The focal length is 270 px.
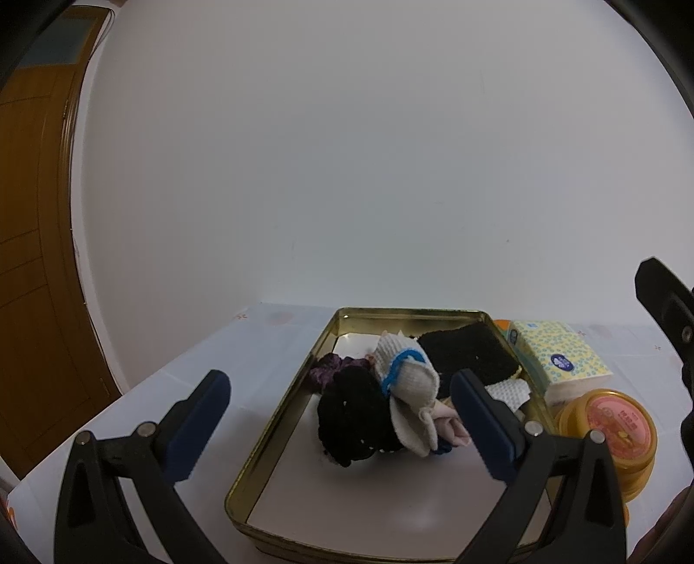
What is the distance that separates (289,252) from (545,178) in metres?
0.433

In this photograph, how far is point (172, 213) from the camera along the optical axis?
47.4cm

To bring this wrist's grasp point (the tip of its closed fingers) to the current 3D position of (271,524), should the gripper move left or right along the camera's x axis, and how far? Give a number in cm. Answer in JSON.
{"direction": "left", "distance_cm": 4.4}

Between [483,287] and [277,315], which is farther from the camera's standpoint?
[277,315]

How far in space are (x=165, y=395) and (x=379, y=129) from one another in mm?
442

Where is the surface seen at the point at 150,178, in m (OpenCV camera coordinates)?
(-0.437, -0.271, 0.456)

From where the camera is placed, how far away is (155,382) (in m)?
0.255

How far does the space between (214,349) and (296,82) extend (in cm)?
43.2

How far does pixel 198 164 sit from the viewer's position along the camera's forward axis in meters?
0.418

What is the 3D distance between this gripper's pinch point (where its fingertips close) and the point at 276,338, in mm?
282

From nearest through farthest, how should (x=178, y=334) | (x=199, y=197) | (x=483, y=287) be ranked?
(x=483, y=287) < (x=199, y=197) < (x=178, y=334)

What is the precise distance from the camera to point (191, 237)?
481 millimetres

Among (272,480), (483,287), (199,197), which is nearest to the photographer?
(272,480)

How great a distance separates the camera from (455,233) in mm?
363

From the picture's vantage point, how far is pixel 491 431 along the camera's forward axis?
0.072 metres

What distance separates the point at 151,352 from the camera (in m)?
0.676

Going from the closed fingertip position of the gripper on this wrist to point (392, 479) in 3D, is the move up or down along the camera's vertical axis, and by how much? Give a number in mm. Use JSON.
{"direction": "down", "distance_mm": 101}

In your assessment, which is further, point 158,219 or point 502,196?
point 158,219

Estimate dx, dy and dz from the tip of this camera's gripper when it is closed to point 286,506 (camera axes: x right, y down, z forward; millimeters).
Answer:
(-37, 105, 8)

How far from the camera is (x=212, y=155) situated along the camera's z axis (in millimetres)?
407

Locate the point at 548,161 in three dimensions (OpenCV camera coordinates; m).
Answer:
(0.307, -0.203, 0.274)

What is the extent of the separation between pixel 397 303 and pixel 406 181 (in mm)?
192

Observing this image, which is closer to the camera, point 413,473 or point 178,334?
point 413,473

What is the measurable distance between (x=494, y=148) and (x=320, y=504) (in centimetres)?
45.1

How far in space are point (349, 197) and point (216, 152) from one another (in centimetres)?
26.7

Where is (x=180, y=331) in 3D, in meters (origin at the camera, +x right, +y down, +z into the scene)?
(-0.406, 0.087, 0.590)

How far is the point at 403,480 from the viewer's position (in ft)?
0.535
